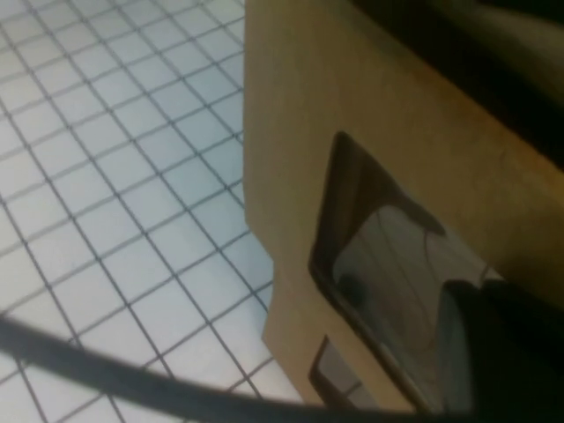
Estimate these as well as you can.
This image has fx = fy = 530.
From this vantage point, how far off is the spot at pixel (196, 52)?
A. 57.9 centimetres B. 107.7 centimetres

A

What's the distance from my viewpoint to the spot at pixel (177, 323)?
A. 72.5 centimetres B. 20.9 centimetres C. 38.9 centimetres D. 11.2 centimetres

C

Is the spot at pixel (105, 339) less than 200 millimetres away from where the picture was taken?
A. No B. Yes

A

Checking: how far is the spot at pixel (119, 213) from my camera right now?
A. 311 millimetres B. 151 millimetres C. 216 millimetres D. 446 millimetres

D

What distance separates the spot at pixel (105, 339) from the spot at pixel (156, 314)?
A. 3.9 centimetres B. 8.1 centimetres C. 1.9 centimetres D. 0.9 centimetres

A

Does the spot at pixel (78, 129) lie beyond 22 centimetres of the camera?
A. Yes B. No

A

